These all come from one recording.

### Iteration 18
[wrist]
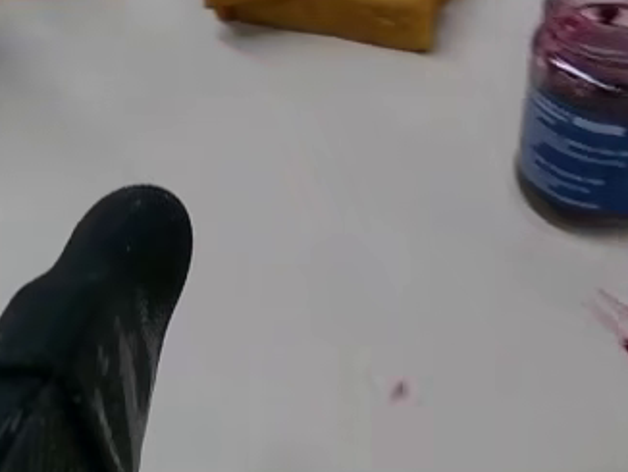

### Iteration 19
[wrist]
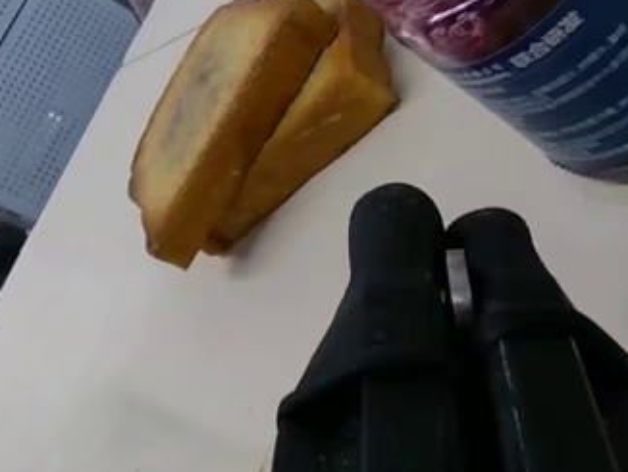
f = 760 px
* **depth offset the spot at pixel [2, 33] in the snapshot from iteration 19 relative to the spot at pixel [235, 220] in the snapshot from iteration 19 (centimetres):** 109.1
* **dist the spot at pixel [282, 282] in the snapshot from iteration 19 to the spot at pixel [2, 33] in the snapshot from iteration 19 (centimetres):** 130.4
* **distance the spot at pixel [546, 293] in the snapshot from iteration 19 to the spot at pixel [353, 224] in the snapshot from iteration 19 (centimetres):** 3.1
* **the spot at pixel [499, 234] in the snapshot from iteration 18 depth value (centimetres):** 26.5
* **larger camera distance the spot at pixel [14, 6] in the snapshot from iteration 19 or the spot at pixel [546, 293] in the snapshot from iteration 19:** spot at pixel [14, 6] in the snapshot from iteration 19
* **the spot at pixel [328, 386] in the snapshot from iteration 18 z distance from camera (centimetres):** 22.5
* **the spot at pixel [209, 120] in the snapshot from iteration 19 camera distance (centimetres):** 29.9
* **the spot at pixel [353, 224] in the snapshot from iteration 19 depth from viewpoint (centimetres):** 9.9
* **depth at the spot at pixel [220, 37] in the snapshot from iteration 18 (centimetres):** 36.4
